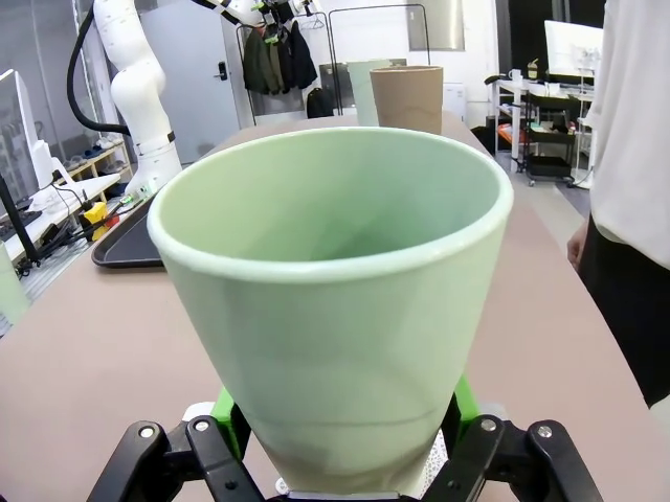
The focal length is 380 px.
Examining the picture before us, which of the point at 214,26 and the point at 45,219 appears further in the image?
the point at 214,26

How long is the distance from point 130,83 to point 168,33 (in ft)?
11.761

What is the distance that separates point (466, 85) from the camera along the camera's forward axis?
3686 millimetres

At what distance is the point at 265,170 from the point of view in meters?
0.112

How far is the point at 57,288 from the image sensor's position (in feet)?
1.254

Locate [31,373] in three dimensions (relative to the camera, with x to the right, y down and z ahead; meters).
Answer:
(-0.279, 0.103, 0.258)

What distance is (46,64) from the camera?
7.907 ft

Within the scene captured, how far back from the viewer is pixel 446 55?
11.668ft

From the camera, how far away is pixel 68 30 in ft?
8.309

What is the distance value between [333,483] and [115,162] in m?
3.862

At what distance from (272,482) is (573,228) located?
242.1 centimetres

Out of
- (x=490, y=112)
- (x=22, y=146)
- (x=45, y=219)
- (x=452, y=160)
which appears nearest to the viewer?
(x=452, y=160)

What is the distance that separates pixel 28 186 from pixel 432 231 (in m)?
3.626

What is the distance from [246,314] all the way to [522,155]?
3.177m

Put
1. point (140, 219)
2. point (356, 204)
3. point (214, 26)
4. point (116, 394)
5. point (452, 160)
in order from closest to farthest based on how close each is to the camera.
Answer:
point (452, 160) → point (356, 204) → point (116, 394) → point (140, 219) → point (214, 26)

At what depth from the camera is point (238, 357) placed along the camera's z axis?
71mm

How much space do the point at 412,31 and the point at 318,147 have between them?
415.4cm

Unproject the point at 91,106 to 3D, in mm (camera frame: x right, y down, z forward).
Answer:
(-2509, -1598, 3108)

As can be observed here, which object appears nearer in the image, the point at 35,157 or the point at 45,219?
the point at 35,157

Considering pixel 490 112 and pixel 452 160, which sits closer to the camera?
pixel 452 160

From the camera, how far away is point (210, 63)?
3.508 metres

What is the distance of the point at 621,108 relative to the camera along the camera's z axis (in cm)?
40.2

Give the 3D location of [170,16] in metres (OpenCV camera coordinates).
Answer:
(-1.799, -2.663, 3.239)
